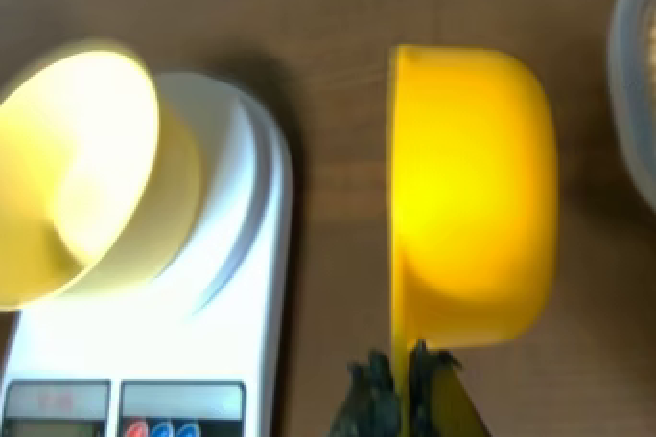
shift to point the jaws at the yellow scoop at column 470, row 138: Right by 1.5 cm, up by 3.4 cm.
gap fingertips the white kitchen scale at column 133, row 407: 22.4 cm.
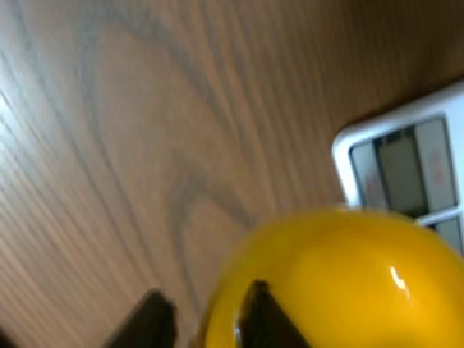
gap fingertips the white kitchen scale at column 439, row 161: 20.0 cm.
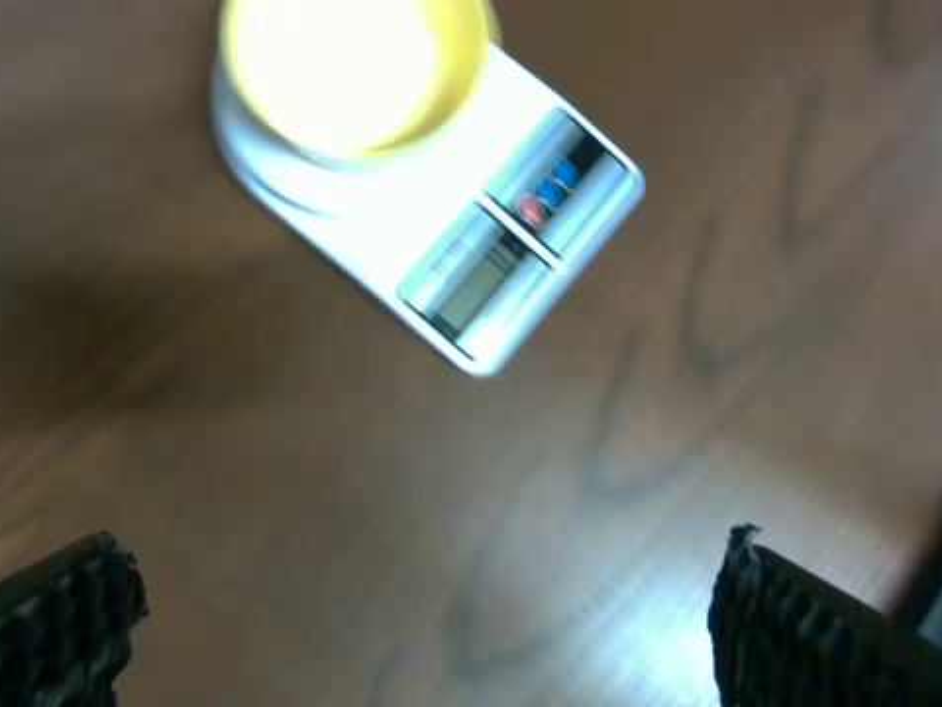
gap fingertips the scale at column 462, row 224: 26.3 cm.
